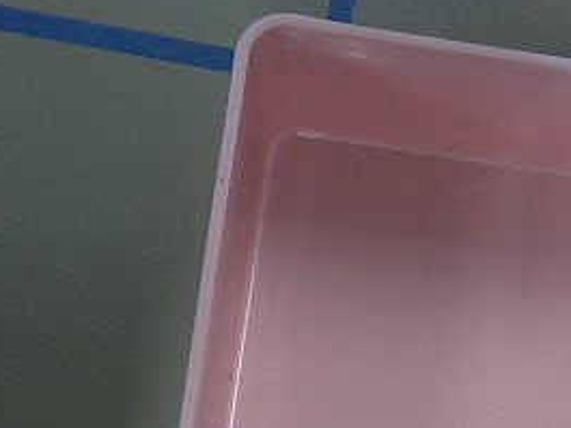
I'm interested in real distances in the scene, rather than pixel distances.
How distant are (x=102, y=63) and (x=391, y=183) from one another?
0.417 feet

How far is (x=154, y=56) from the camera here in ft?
1.369

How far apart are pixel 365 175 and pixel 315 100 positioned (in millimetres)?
47

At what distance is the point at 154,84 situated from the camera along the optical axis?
41.6cm

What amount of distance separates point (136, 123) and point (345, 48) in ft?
0.393

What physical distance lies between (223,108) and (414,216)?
0.294 feet

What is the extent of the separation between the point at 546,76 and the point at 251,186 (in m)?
0.117

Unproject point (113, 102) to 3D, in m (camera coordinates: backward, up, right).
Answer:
(-0.414, 0.045, -0.070)

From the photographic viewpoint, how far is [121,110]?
41.4 cm

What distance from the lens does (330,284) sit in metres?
0.399

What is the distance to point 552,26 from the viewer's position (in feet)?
1.384

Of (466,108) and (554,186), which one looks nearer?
(466,108)

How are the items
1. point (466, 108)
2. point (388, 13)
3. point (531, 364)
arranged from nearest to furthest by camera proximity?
point (466, 108) < point (531, 364) < point (388, 13)

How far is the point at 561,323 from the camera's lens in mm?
397

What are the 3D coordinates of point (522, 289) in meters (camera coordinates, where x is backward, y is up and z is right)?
(-0.399, -0.030, 0.096)

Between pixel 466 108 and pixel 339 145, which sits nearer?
pixel 466 108

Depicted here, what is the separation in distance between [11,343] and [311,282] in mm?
121

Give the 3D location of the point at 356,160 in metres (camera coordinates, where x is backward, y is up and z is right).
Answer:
(-0.408, 0.022, 0.029)

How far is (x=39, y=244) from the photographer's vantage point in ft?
1.326

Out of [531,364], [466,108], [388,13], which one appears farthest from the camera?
[388,13]

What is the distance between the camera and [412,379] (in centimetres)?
39.2

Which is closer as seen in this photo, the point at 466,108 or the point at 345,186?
the point at 466,108

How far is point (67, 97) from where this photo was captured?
0.414 m
